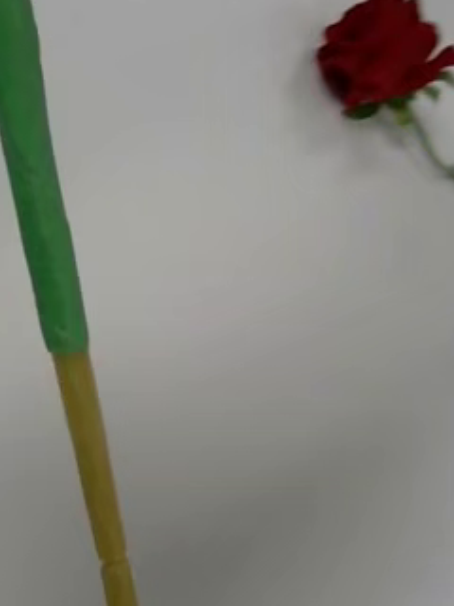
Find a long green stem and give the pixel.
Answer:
[10,76]

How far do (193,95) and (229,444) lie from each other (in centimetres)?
22.5

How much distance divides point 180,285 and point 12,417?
0.424 feet

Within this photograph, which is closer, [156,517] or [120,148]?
[156,517]

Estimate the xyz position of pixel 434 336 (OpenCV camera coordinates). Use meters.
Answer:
(0.141, 0.024, 0.524)

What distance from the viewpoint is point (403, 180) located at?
0.56m

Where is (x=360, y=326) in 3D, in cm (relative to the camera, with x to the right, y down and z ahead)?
(8.6, 1.7, 49.4)

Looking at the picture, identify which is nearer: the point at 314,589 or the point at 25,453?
the point at 25,453

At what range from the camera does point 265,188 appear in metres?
0.49

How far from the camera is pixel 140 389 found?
40.3 cm

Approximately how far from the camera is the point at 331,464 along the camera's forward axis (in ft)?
1.47

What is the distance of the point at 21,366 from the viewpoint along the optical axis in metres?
0.37

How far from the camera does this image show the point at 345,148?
544 mm

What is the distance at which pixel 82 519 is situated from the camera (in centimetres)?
36.1

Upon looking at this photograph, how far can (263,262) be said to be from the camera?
47.4cm

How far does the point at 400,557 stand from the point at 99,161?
0.30m

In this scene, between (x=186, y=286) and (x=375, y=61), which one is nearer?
(x=186, y=286)

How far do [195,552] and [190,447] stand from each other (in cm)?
5.7
